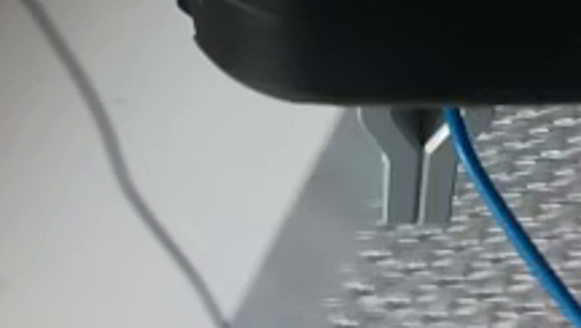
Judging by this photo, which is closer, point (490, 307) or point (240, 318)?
point (490, 307)

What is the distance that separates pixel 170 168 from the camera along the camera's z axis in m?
0.50

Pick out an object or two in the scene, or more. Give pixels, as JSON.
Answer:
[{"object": "blue cable", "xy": [574, 315]}]

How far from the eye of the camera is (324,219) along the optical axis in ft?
1.42

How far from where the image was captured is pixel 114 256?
476 millimetres

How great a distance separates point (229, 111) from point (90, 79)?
0.12 meters

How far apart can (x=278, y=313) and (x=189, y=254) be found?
0.232 feet

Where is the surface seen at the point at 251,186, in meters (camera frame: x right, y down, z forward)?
(-0.022, 0.013, 0.468)

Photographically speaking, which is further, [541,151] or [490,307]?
[541,151]

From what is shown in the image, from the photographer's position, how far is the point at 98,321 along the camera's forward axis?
45.6 centimetres

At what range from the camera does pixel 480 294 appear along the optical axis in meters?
0.38

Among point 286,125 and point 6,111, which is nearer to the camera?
point 286,125

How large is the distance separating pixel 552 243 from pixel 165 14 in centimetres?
32.1

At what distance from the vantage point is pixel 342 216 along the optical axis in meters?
0.43

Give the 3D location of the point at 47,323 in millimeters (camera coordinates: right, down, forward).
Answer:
(-136, 90, 469)

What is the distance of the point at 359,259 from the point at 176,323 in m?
0.10

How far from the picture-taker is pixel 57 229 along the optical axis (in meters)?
0.50

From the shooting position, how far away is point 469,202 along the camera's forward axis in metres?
0.41
